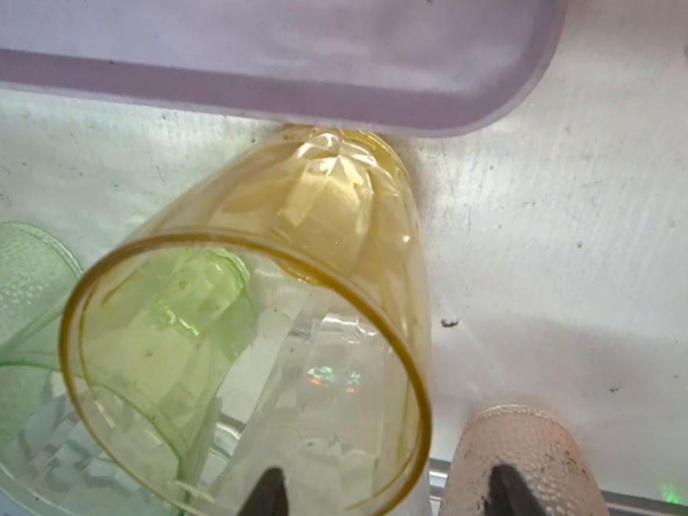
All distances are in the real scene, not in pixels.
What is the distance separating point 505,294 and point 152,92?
142 millimetres

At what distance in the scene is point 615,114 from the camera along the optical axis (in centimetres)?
15.5

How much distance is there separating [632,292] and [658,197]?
3.7cm

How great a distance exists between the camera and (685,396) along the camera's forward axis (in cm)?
20.7

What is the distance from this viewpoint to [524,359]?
0.21 metres

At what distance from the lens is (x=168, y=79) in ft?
0.57

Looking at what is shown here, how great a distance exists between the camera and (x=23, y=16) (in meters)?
0.18

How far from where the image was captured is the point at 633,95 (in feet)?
0.50

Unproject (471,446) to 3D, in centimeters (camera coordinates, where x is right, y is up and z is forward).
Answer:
(5.4, -7.3, 22.9)

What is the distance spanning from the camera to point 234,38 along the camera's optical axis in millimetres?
165

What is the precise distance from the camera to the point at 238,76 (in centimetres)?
17.2

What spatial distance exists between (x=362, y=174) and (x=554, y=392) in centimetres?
12.7

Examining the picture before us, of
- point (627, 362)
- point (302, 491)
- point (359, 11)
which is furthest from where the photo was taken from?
point (627, 362)

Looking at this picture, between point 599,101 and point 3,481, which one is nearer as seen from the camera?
point 599,101

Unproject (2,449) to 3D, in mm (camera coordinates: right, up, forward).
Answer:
(-109, -56, 187)

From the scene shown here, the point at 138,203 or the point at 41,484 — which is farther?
the point at 138,203

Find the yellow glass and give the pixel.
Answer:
(276,296)

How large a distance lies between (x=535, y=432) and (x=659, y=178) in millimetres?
104
